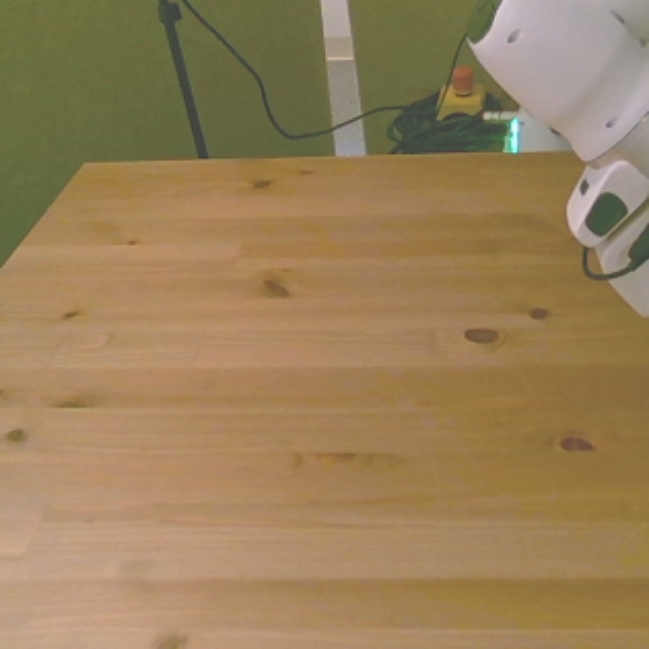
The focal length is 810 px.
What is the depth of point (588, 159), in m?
0.56
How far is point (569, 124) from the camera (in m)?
0.55
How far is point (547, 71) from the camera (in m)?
0.53
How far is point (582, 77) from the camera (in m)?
0.53
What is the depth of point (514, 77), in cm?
53.9
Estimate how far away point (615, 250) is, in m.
0.58
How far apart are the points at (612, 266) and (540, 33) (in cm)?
17.8
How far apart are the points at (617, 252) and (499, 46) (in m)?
0.17
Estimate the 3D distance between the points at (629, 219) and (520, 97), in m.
0.12
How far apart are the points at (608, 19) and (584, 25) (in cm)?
2.5
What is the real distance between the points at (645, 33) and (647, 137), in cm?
8.4
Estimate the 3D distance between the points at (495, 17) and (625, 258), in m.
0.20
